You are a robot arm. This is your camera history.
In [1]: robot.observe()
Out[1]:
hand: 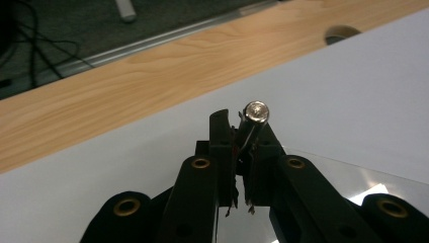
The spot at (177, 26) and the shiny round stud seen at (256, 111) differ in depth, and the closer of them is the shiny round stud seen at (256, 111).
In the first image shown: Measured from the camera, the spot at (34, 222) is 15 cm away.
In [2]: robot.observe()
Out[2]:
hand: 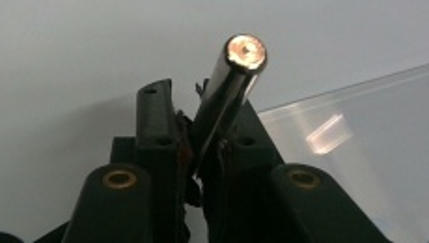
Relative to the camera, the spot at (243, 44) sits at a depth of 7 cm.
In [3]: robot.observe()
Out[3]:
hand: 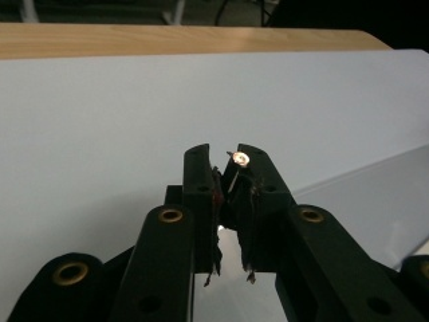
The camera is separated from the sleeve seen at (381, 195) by 20 cm.
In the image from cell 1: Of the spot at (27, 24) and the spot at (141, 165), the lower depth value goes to the spot at (141, 165).
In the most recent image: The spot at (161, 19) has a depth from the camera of 176 cm.
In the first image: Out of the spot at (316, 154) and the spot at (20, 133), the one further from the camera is the spot at (20, 133).
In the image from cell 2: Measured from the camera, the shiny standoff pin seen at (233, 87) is 7 cm away.
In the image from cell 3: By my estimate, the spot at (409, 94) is 35 cm from the camera.
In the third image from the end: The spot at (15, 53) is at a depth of 107 cm.
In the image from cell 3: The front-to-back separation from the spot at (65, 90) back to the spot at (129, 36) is 11 cm.
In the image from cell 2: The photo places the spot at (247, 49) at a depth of 7 cm.
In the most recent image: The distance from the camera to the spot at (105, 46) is 26 cm.
